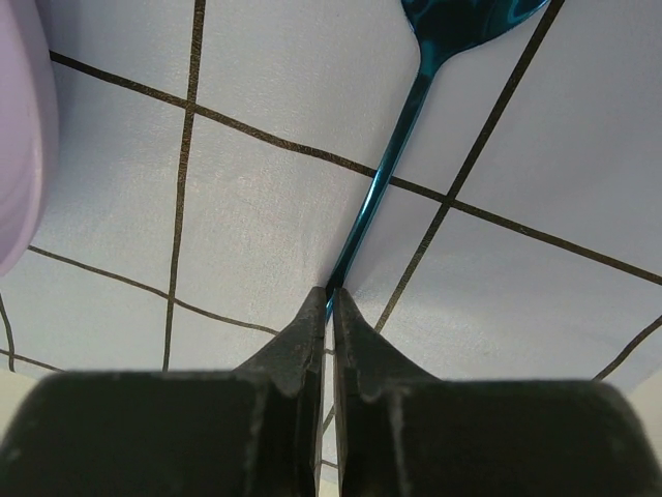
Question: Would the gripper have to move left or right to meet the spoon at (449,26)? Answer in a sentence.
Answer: To grasp the spoon at (449,26), the jaws have to slide right.

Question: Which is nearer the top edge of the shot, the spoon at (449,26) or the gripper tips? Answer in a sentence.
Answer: The spoon at (449,26) is closer to the top edge than the gripper tips.

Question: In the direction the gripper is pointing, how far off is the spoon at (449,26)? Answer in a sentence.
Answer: Counting only the direction the gripper points, the spoon at (449,26) is ahead of the jaw tips by 2.1 centimetres.

